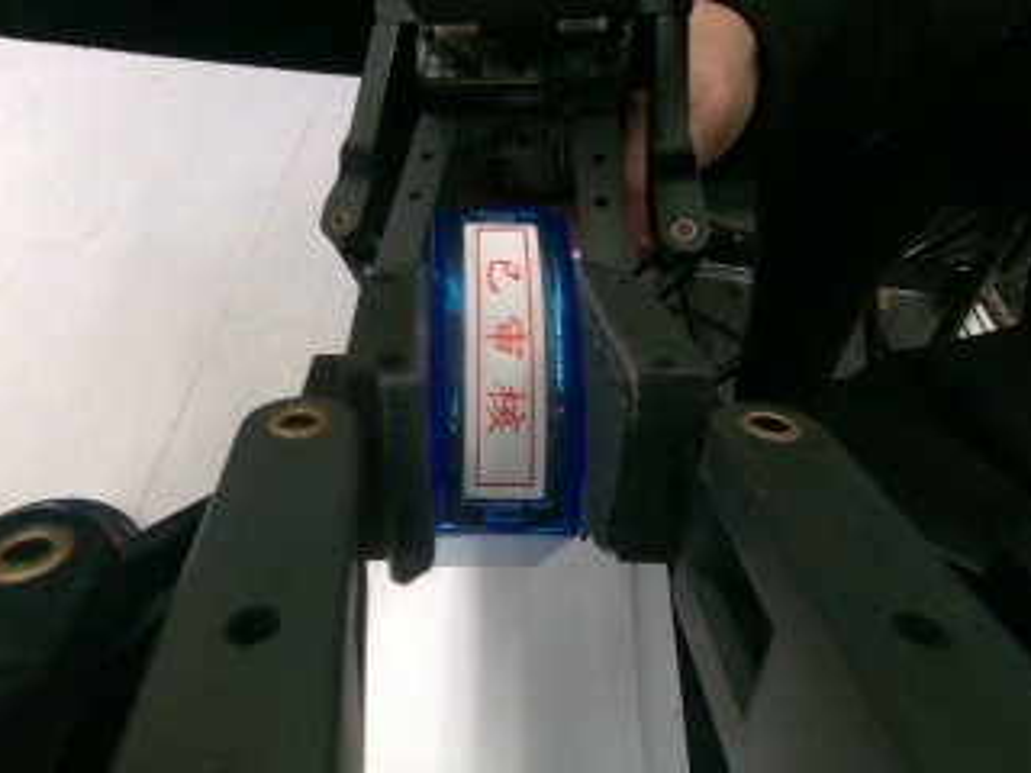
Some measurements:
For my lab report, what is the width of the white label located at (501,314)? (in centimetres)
1.2 centimeters
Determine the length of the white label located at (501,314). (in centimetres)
4.6 centimeters
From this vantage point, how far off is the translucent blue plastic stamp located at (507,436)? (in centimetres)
10.9 centimeters
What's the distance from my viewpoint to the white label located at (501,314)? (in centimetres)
11.1 centimeters
